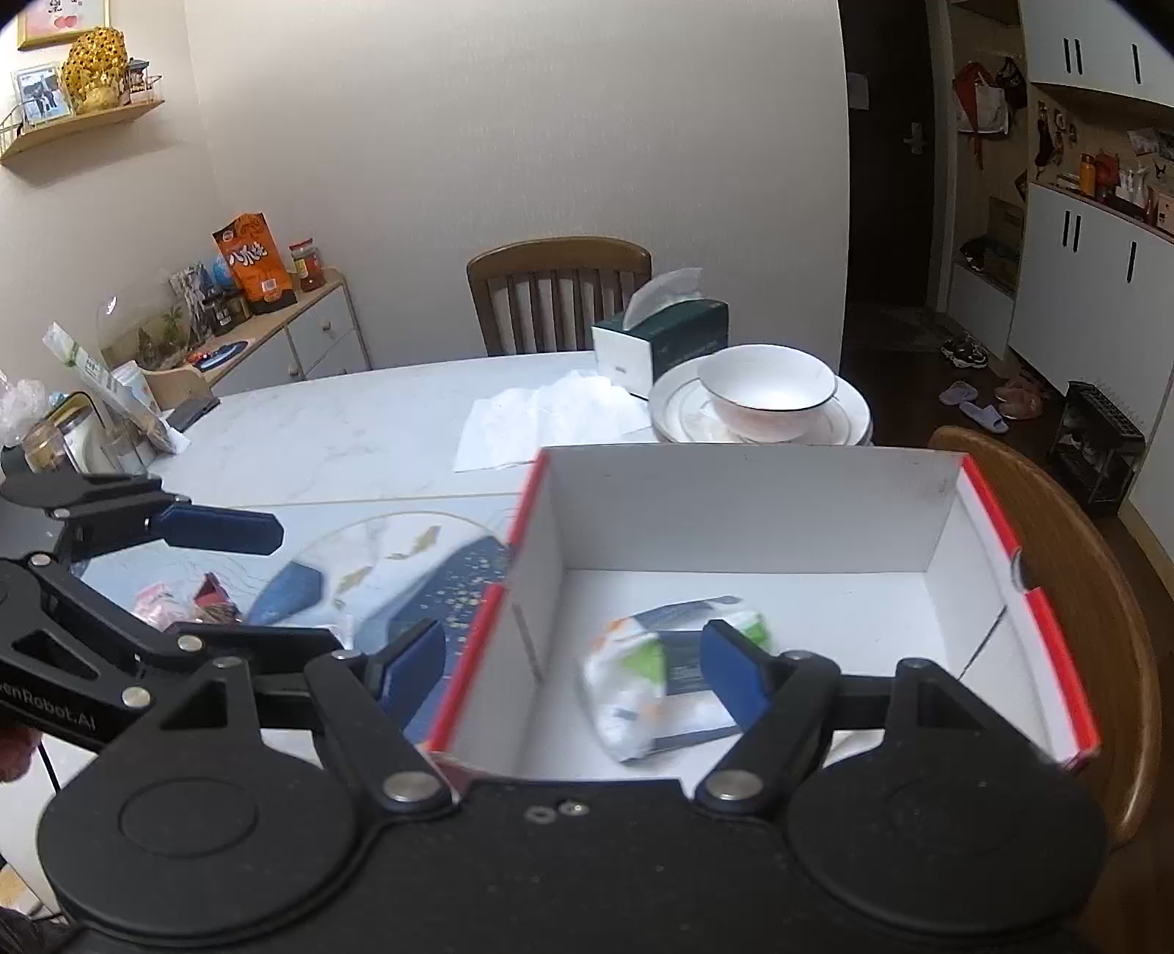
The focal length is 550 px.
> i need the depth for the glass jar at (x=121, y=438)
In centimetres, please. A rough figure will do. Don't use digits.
sixty centimetres
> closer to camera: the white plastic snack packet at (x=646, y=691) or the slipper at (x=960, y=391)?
the white plastic snack packet
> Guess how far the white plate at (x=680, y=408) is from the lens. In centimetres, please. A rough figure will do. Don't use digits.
forty-eight centimetres
